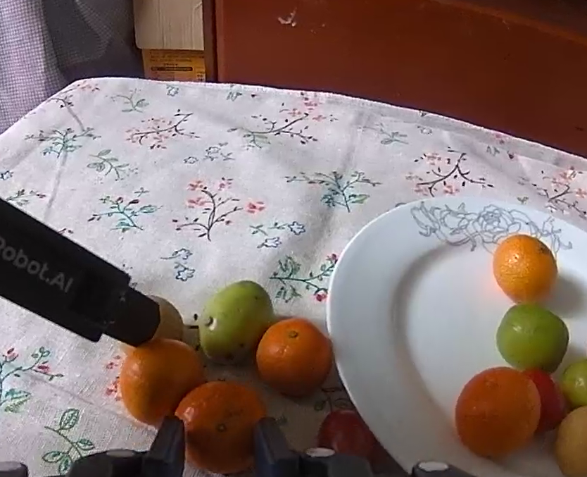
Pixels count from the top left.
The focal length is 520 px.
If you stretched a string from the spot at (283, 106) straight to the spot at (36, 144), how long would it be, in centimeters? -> Close to 18.4 cm.
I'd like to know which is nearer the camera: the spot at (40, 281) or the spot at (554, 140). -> The spot at (40, 281), by the look of it.
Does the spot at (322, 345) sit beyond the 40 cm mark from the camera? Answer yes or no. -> No
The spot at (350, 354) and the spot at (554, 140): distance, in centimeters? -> The distance is about 26.6 cm.
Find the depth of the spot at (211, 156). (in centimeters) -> 33.9 cm.
